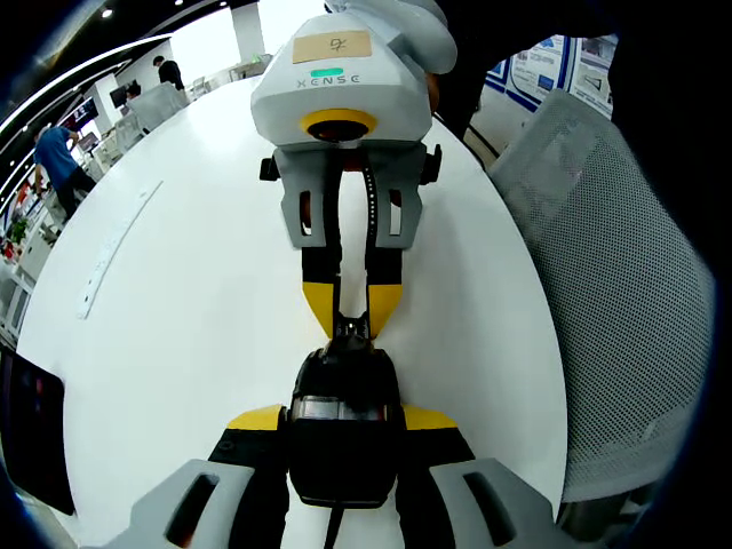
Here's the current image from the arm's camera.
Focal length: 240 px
Quick one: depth of the black plastic tape measure at pixel 341,435?
Answer: 0.07 metres
Please tell me the depth of pixel 343,332 as seen from the camera.
Answer: 0.17 metres
What's the length of the vector from pixel 543,312 to the black plastic tape measure at pixel 341,435?
Answer: 0.22 metres
Need to know how much deeper pixel 476,195 is than pixel 472,429.
Answer: 0.13 metres
Distance of pixel 344,140 relative to pixel 476,195?
Answer: 0.26 metres
